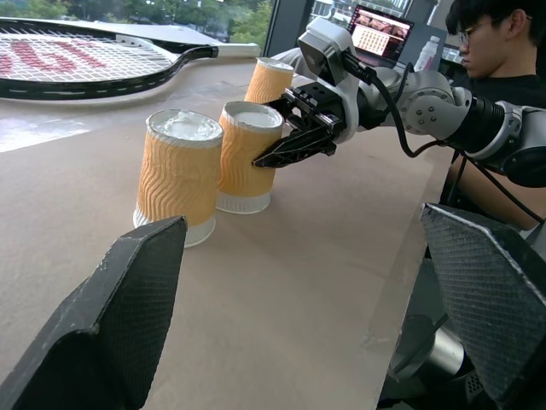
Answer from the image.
**Question:** Measure the surface at (16,51) to the surface at (298,98), straight line.
**Answer:** approx. 41.0 centimetres

**Question:** For this image, determine the depth of the surface at (16,51).
**Answer:** approx. 45.5 centimetres

**Question:** Where along the depth axis is the surface at (18,345), counting from the camera?
**Answer:** approx. 17.1 centimetres

